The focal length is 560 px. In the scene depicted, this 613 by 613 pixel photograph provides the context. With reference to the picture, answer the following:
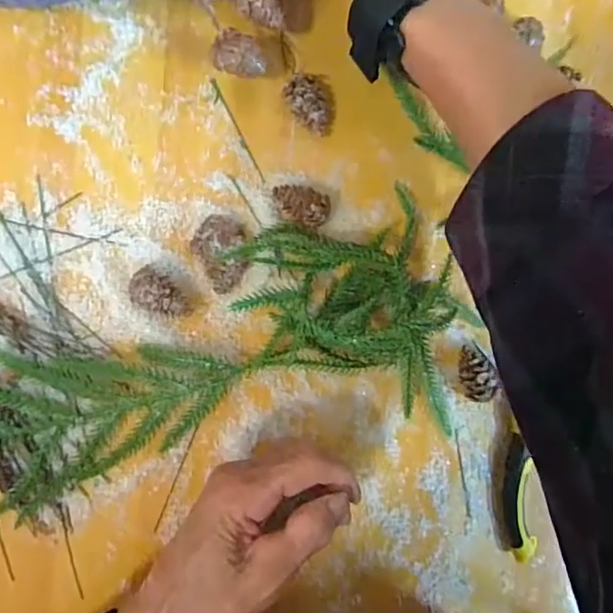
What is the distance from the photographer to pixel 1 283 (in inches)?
12.30

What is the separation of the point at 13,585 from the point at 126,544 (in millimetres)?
67

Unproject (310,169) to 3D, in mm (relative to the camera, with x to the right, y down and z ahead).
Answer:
(3, -84, 344)

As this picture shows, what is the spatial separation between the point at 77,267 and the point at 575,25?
0.359m

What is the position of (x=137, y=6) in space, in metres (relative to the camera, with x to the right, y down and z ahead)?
(-0.099, -0.176, 0.327)

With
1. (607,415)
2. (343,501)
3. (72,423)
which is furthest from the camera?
(72,423)

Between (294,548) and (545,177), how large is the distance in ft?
0.665

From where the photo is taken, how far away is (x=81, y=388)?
319 mm

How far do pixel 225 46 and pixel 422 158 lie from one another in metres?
0.138

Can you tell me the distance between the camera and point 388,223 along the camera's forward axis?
13.79 inches

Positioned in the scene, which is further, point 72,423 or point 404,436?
point 404,436

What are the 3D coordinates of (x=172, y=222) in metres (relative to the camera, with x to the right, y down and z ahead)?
(-0.080, -0.050, 0.330)

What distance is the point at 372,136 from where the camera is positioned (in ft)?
1.152

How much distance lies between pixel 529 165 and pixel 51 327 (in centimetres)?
26.3

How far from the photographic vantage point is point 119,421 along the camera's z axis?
324 mm

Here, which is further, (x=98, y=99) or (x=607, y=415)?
(x=98, y=99)

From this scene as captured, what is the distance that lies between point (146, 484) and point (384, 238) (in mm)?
204

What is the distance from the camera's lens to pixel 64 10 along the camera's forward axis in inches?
12.56

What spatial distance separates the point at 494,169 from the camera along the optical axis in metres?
0.246

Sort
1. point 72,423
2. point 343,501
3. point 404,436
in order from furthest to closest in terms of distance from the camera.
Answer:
point 404,436 > point 72,423 > point 343,501

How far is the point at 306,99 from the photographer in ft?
1.062

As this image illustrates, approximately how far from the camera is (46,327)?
317 millimetres
